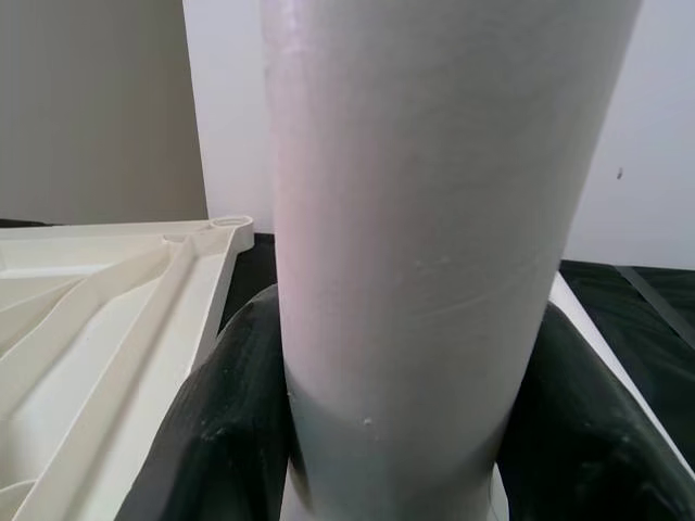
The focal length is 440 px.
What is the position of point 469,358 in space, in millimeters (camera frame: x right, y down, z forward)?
(15, 13, 54)

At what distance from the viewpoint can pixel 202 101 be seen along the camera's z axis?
1.990 ft

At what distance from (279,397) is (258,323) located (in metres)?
0.012

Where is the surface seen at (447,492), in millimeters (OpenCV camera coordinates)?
(15, 34, 63)

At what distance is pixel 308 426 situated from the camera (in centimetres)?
6.3

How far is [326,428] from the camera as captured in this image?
0.060 m

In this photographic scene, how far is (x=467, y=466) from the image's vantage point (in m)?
0.062

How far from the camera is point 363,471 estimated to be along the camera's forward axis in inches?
2.41

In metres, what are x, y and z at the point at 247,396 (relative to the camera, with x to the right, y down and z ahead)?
(-0.013, 0.018, 0.056)

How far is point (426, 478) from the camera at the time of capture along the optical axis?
6.1 cm

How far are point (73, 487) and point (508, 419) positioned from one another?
235mm

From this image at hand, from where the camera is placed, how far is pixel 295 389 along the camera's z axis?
6.2 centimetres

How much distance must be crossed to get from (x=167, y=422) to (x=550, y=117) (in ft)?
0.200

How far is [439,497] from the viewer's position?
63 millimetres

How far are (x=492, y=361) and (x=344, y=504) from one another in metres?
0.031

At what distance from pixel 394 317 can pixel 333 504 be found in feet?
0.113

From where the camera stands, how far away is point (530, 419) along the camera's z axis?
0.061m
